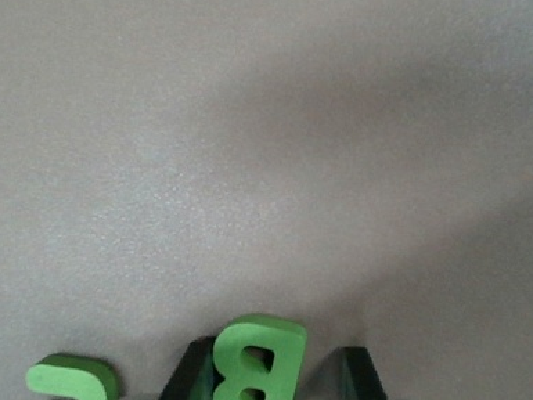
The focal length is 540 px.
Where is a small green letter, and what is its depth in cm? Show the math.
Pixel: (254, 397)
Endpoints: (214, 363), (296, 382)
Size in the image = √((296 - 214)² + (382 - 363)²) = 84 px
Real size ≈ 2.3 cm
Distance = focal length · real size / size in the image = 540 · 2.3 / 84 = 14.8 cm
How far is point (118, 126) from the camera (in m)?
0.15
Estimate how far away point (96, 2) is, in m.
0.15
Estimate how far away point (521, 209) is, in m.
0.15
